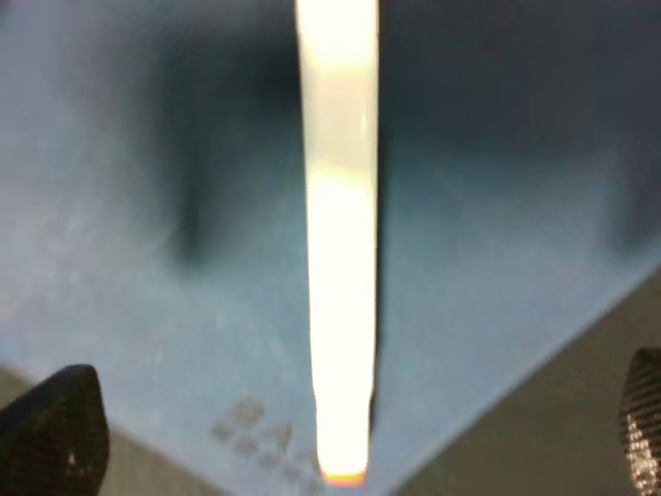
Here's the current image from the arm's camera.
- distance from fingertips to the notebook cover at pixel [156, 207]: 6.6 cm.
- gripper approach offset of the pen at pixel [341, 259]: 3.2 cm.
